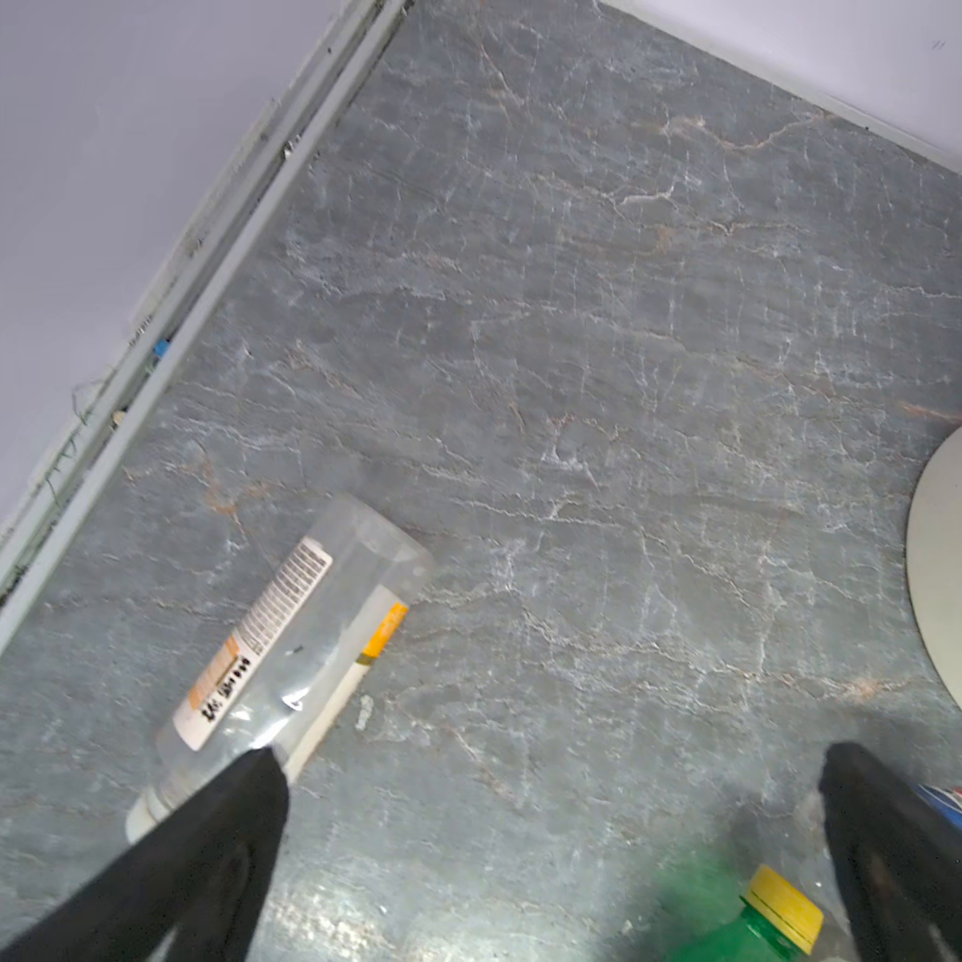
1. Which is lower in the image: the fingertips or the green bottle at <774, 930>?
The green bottle at <774, 930>
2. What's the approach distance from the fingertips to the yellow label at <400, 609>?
5.5 inches
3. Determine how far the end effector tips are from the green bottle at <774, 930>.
8.7 inches
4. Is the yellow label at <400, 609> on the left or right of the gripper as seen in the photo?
Left
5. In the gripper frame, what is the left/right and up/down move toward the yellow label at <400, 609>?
Left 2.5 inches, then down 3.1 inches
